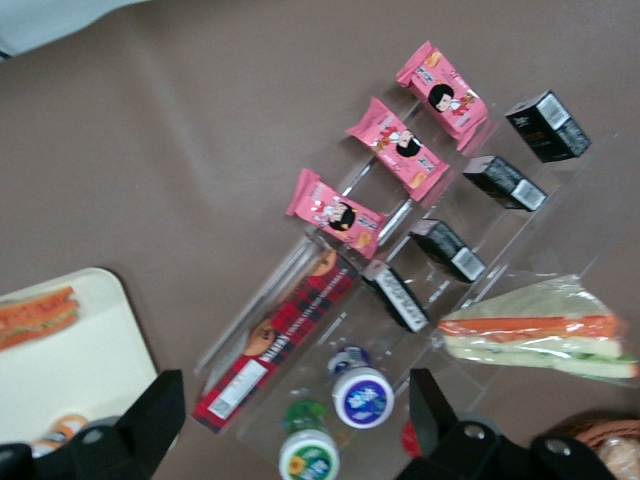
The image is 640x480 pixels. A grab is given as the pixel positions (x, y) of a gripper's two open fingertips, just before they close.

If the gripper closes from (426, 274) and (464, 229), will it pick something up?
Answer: Yes

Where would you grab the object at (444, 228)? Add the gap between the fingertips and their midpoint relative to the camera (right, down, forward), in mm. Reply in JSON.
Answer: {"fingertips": [[428, 268], [460, 233]], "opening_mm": 51, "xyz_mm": [131, 11, 419]}

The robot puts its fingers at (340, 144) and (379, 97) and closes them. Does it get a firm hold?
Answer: No

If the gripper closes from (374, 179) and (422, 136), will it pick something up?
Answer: Yes

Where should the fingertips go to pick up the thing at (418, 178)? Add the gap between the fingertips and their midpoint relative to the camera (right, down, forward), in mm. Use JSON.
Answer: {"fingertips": [[376, 177], [406, 123]], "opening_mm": 77, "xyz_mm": [83, -112, 482]}

